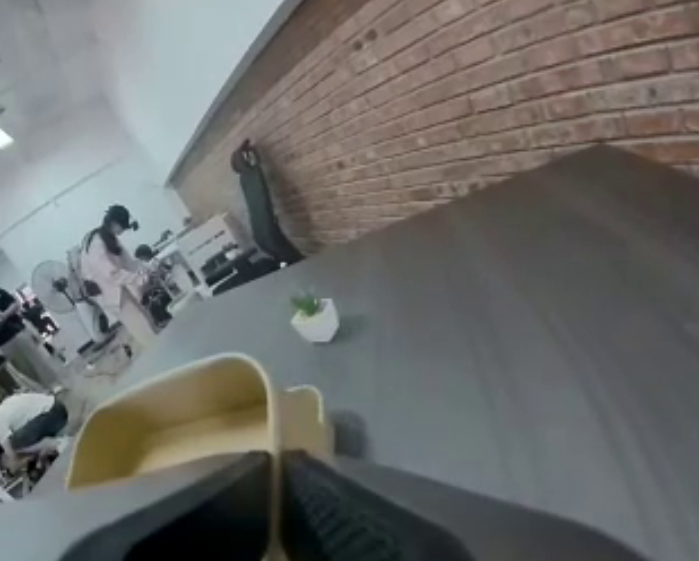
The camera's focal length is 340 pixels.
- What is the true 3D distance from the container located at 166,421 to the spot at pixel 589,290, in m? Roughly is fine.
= 0.42
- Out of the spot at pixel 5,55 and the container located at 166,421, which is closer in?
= container located at 166,421
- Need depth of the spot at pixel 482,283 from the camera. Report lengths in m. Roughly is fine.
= 0.45
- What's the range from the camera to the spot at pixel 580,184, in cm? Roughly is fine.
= 56
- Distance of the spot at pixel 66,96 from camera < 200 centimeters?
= no
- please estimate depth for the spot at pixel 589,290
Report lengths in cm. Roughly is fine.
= 35
